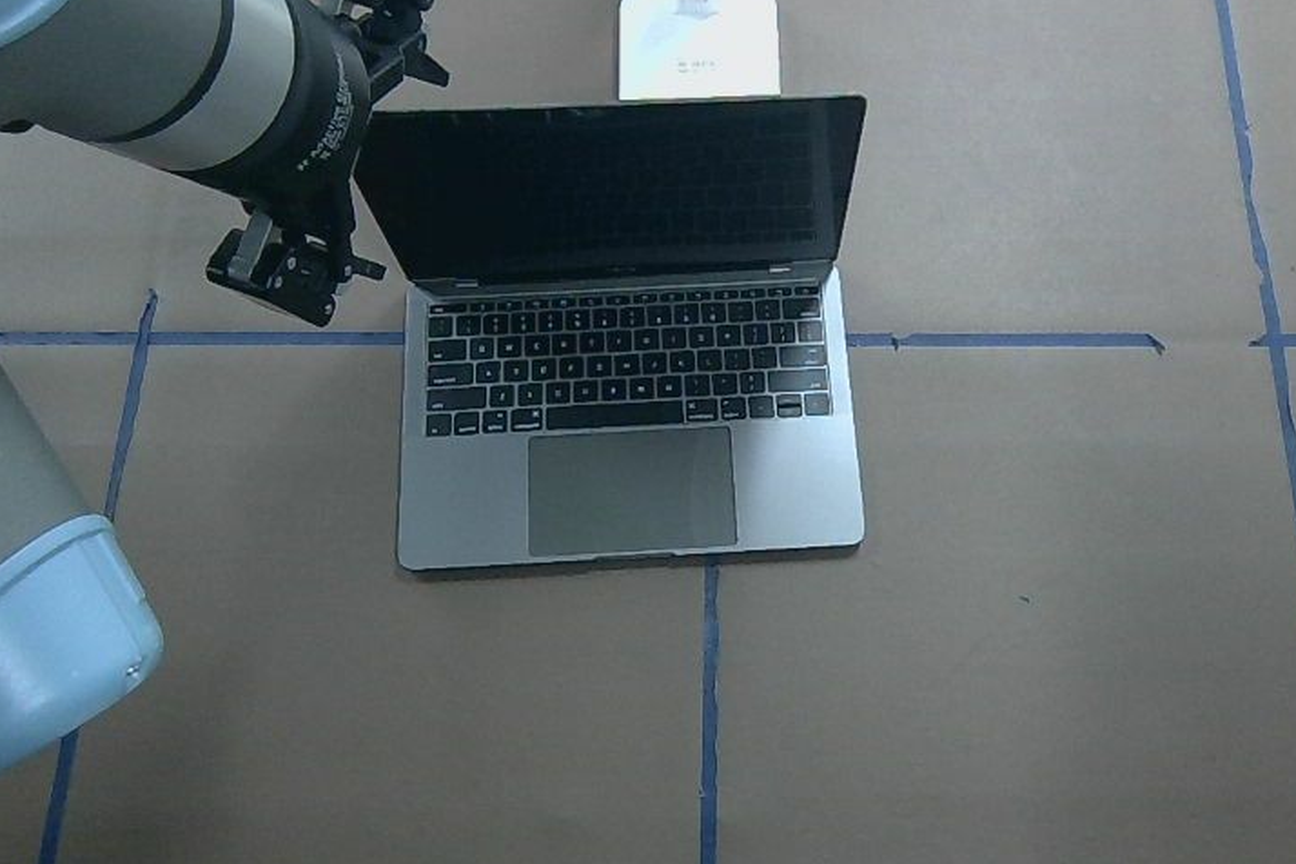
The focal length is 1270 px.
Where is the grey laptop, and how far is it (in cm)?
(618, 327), 89.3 cm
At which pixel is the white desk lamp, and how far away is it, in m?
(701, 31), 0.968 m
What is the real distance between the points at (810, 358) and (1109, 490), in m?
0.223
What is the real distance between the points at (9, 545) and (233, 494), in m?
0.548
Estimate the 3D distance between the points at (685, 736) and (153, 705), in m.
0.336
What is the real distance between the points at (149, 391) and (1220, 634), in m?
0.741
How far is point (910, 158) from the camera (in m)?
0.951
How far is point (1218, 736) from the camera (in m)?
0.798
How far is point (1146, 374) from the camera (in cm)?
89.2
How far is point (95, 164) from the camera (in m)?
0.940
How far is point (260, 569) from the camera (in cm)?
83.2
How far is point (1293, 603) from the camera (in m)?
0.831
